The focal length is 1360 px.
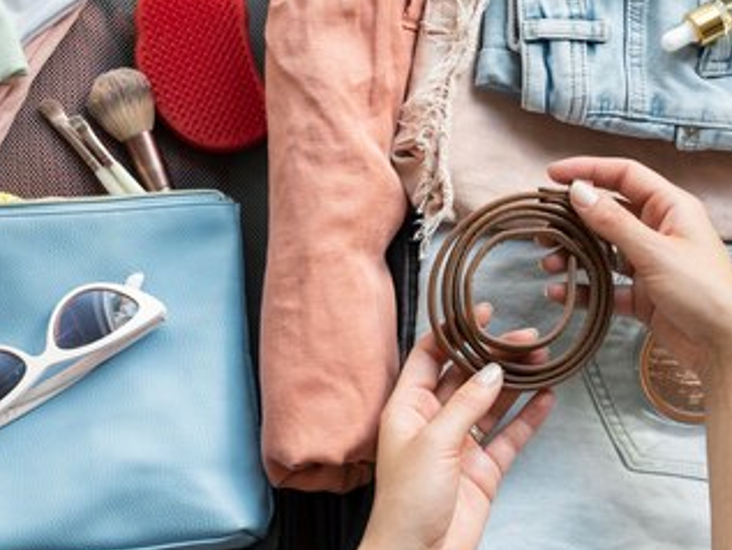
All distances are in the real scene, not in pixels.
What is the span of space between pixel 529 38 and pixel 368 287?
0.62ft

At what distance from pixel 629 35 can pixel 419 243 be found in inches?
7.7

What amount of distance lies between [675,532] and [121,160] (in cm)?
46

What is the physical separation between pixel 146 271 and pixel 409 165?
19 centimetres

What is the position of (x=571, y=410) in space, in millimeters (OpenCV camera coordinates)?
(135, 88, 896)

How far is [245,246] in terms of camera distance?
0.97 m

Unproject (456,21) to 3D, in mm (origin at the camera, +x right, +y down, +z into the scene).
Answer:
(60, -167, 890)

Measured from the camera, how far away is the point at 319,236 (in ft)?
2.80

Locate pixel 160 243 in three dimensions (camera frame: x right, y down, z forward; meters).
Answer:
(-0.14, -0.02, 0.90)

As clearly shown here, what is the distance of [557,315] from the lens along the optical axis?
0.90 m

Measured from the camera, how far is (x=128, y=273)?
90 centimetres

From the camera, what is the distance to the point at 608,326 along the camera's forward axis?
0.86m

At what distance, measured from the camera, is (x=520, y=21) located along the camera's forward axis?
2.84ft

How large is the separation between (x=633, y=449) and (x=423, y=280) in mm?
175

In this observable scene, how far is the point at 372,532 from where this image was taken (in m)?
0.77

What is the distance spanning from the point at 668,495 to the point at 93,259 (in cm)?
41

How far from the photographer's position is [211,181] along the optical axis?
0.97 metres

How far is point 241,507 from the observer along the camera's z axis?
0.88 metres
